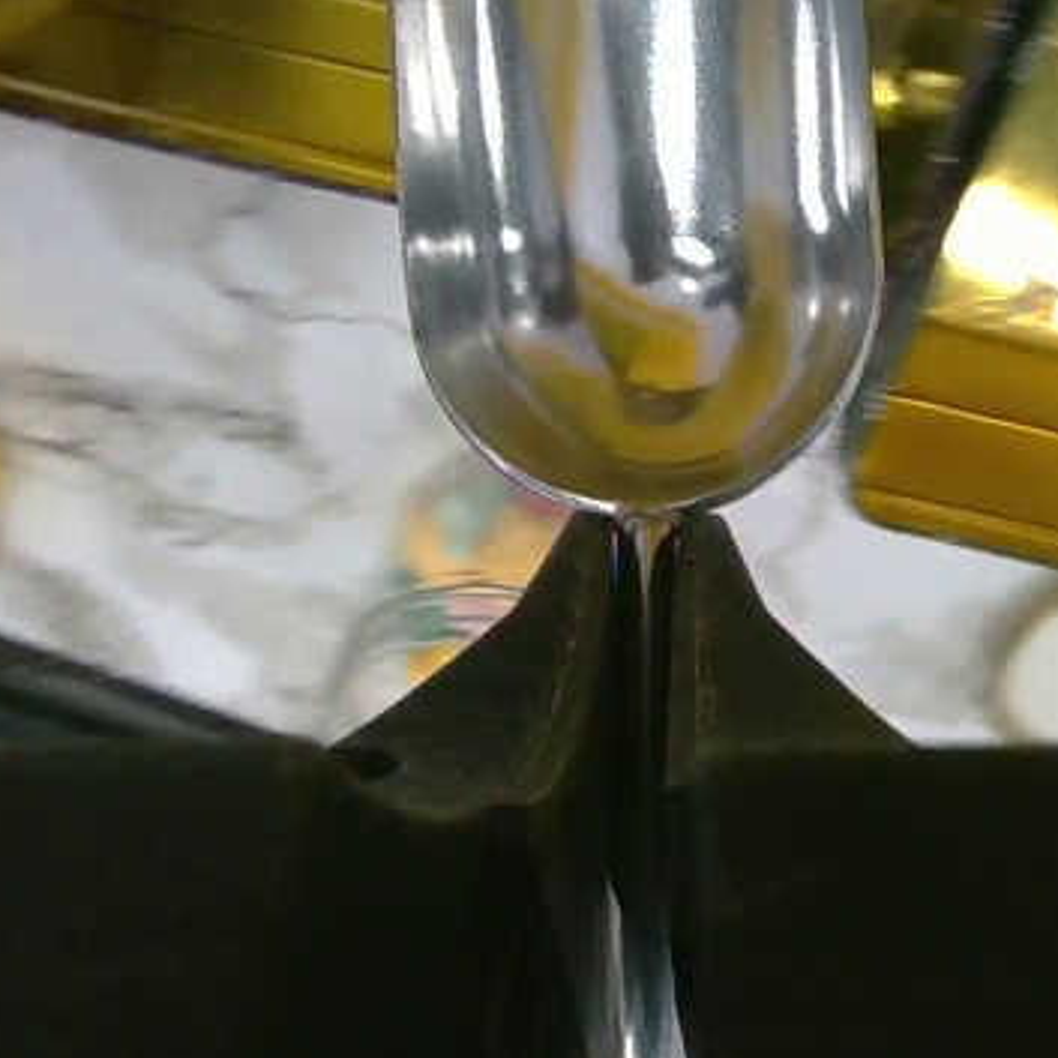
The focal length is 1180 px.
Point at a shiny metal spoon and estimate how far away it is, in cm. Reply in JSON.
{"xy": [639, 136], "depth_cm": 12.3}
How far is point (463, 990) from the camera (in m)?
0.052
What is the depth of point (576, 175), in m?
0.123
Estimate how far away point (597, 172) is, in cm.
12.4
